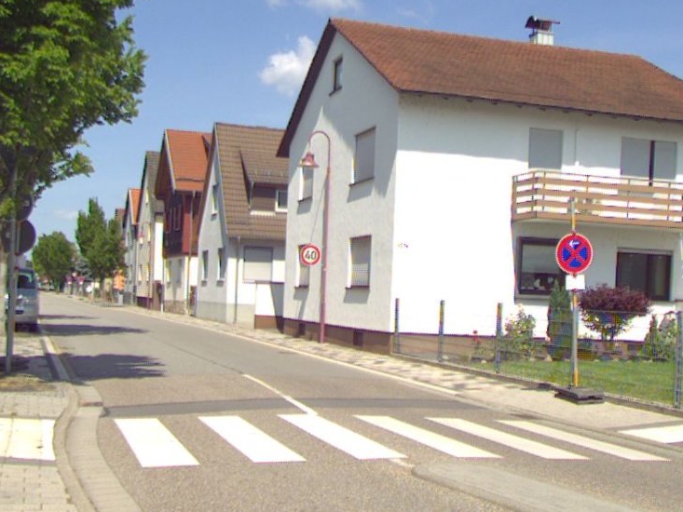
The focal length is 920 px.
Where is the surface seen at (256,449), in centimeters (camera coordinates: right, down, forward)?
(-81, 177, 867)

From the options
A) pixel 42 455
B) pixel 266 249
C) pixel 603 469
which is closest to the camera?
pixel 42 455

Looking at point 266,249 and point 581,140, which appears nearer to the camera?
point 581,140

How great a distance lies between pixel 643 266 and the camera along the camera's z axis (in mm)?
29160

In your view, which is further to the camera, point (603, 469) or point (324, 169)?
point (324, 169)

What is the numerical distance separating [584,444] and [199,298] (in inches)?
1503

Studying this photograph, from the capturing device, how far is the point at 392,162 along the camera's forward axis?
74.9 feet

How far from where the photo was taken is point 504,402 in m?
14.2

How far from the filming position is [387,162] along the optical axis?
23.2m

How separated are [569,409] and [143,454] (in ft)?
23.6

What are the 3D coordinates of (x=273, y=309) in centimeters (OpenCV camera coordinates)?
(-263, 197, 3517)

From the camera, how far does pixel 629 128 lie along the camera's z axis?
80.7ft

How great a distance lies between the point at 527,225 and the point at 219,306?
2143 cm

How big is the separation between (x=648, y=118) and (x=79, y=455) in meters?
20.2

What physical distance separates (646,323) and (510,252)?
4325 millimetres

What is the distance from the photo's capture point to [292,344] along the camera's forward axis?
25729 millimetres

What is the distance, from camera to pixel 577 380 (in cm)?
1479

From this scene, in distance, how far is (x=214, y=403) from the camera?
1202 centimetres

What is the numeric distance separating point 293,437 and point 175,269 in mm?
47155

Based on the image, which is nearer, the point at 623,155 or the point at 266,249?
the point at 623,155

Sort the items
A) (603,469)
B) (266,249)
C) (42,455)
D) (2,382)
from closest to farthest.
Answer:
(42,455) < (603,469) < (2,382) < (266,249)

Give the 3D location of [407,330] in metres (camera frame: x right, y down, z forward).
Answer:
(1.58, 1.73, 22.43)

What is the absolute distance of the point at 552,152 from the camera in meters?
24.0
